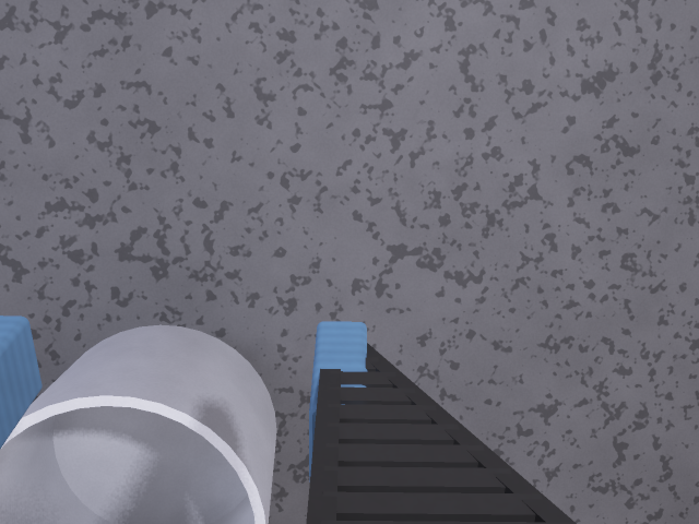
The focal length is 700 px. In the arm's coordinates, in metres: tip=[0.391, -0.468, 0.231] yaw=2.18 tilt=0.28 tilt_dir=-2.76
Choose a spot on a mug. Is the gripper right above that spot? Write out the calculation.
Mug: pixel (135, 444)
Going straight down, the gripper lands at: (247, 238)
Error right in the picture ≈ -0.042 m
Error up in the picture ≈ -0.080 m
Picture right, in the arm's axes = (cos(yaw), sin(yaw)) = (cos(2.18), sin(2.18)) = (-0.572, 0.820)
Picture up, in the arm's axes = (-sin(yaw), cos(yaw)) = (-0.820, -0.572)
Move = error right · picture right + error up · picture up = -0.042 · (-0.572, 0.820) + (-0.080) · (-0.820, -0.572) = (0.090, 0.011) m
Goal = tip + move = (0.391, -0.468) + (0.090, 0.011) = (0.481, -0.457) m
Distance to move = √(0.090² + 0.011²) = 0.091 m
Lined up (within 0.02 m)? 0.091 ≥ 0.02, so no
